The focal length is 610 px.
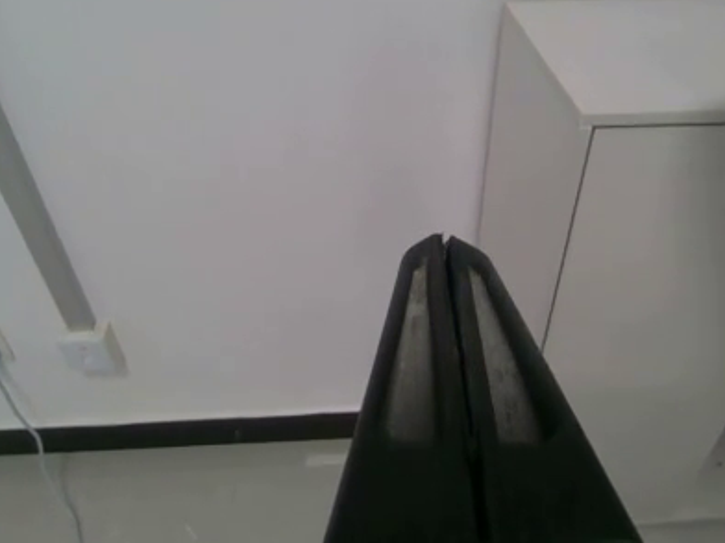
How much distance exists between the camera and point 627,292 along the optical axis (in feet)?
1.589

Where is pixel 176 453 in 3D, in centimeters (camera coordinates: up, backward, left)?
(-30.9, -104.2, 31.3)

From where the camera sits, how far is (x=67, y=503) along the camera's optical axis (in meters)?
0.992

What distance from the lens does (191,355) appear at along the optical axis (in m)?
0.920

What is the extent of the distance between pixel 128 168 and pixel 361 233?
28.3 centimetres

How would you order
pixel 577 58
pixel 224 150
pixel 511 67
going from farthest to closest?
1. pixel 224 150
2. pixel 511 67
3. pixel 577 58

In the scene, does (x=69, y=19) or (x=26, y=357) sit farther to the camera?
(x=26, y=357)

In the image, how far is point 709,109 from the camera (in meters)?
0.385

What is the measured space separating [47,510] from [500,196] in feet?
2.851

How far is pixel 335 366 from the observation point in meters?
0.949

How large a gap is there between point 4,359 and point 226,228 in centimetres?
42.4

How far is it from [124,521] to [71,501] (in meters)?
0.101

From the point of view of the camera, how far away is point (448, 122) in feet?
2.243

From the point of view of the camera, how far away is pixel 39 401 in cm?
97.8

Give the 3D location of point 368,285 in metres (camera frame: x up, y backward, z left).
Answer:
(-0.019, -0.840, -0.011)

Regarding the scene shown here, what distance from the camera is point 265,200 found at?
0.744m

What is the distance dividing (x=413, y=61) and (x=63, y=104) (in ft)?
1.220

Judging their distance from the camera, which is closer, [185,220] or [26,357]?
[185,220]

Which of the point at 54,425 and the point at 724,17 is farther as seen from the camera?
the point at 54,425

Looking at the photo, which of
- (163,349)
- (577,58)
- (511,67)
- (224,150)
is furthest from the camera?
(163,349)

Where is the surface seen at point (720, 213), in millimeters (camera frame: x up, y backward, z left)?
(44, -438, -269)

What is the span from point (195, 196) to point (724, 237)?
0.560 m

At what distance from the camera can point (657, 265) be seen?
0.467 m
